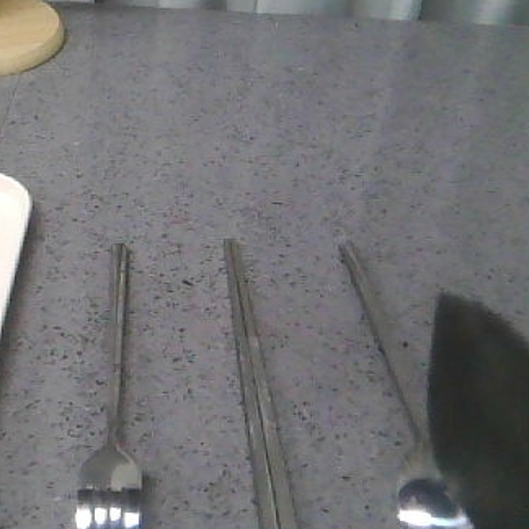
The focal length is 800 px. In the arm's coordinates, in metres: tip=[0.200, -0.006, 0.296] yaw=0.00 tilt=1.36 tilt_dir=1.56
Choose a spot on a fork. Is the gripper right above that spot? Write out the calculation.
Fork: at (106, 518)
Going straight down, the gripper lands: below the image
Gap right in the image: about -0.026 m
Gap up in the image: about 0.098 m
Image right, in the arm's axes = (cos(yaw), sin(yaw)) = (cos(0.00), sin(0.00)) = (1.000, 0.000)
Image up, in the arm's axes = (-sin(yaw), cos(yaw)) = (0.000, 1.000)
Move = gap right * image right + gap up * image up = -0.026 * (1.000, 0.000) + 0.098 * (0.000, 1.000) = (-0.026, 0.098) m
Goal = tip + move = (0.200, -0.006) + (-0.026, 0.098) = (0.174, 0.092) m
Length of the move = sqrt((-0.026)^2 + 0.098^2) = 0.101 m
Lined up (within 0.02 m)? 0.101 >= 0.02, so no
